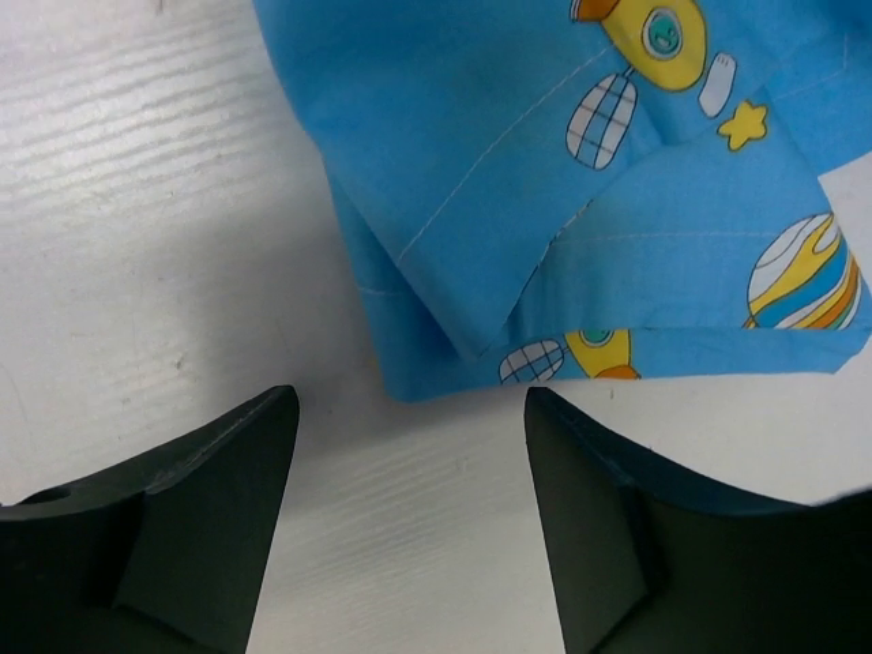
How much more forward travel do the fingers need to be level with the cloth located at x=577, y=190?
1.3 inches.
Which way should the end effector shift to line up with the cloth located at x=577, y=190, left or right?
Right.
